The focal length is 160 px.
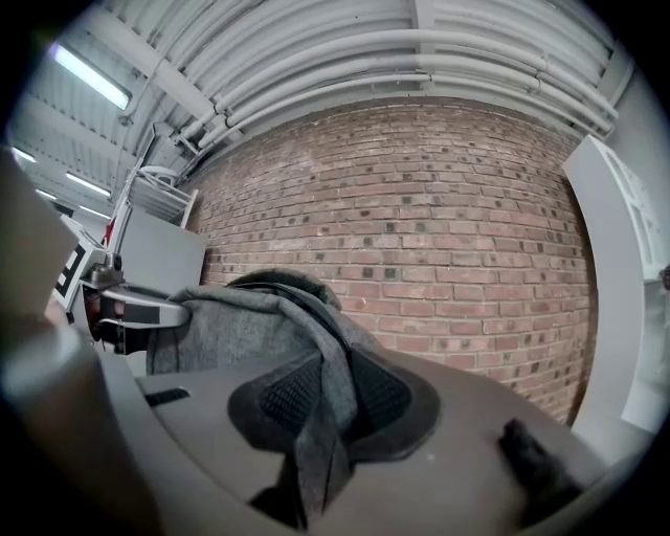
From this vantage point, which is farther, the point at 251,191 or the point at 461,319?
the point at 251,191

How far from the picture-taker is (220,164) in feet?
4.03

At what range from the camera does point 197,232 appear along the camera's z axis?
41.74 inches

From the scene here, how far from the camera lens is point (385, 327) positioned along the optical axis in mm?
521

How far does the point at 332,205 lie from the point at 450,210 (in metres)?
0.50

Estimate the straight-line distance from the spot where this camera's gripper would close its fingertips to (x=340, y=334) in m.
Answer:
0.01

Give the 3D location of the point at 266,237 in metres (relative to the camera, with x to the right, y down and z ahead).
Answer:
(-0.370, -0.157, 0.768)

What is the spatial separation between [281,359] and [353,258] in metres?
0.54

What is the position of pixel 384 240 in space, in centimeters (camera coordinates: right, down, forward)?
(17.6, -10.3, 58.2)

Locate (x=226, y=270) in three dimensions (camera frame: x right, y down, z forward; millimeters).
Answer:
(-660, 19, 825)

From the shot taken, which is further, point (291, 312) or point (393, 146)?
point (393, 146)

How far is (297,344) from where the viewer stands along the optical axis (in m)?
0.11

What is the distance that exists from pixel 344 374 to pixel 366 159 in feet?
2.80

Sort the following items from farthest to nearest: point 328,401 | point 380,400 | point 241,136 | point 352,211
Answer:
point 241,136 > point 352,211 > point 328,401 > point 380,400

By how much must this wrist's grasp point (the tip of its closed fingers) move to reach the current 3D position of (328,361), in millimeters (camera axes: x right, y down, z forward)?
(0, 11, -9)

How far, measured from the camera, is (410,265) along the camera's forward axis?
0.54 m

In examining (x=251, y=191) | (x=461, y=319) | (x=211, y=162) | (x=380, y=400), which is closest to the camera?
(x=380, y=400)

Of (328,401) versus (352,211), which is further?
(352,211)

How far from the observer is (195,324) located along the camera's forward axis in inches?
5.22

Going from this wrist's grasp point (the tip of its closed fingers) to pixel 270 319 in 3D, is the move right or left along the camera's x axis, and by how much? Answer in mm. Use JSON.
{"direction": "left", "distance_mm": 50}

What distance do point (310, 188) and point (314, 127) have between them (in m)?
0.59

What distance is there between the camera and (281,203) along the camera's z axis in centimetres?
78.6

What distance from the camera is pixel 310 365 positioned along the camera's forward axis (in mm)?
86

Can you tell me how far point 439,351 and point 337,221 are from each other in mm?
629

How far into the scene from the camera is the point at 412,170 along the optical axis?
0.60 meters

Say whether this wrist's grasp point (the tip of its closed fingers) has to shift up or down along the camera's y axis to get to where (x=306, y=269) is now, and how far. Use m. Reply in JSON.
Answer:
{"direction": "up", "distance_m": 0.044}

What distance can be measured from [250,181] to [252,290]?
1133mm
